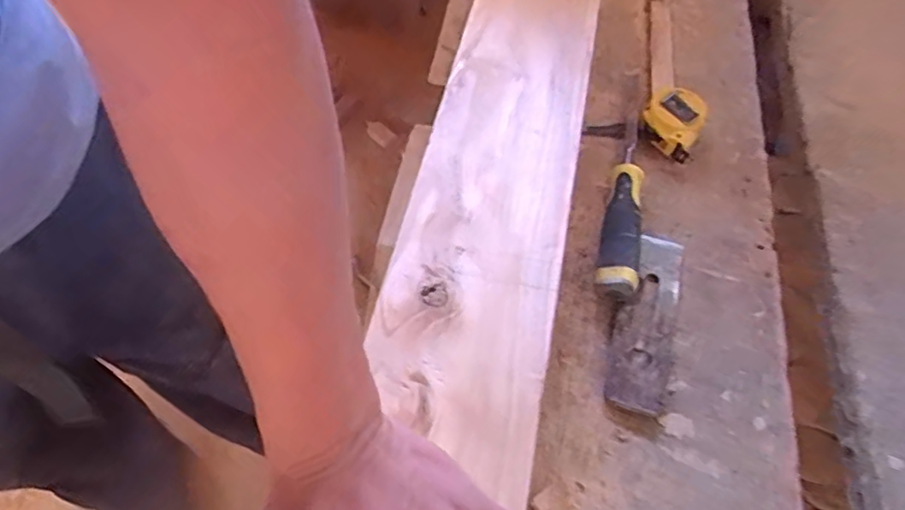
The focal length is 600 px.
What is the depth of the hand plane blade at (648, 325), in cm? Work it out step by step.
Opposite edges: (663, 238), (627, 410)
Physical span ≈ 13.8 cm
Span in pixels = √((663 − 627)² + (410 − 238)²) = 176 px
Depth = focal length × physical span ÷ span in pixels = 600 × 13.8 ÷ 176 = 47.0 cm
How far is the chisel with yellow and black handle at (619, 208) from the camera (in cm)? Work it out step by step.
Opposite edges: (627, 118), (619, 300)
Physical span ≈ 16.0 cm
Span in pixels = √((627 − 619)² + (300 − 118)²) = 182 px
Depth = focal length × physical span ÷ span in pixels = 600 × 16.0 ÷ 182 = 52.7 cm
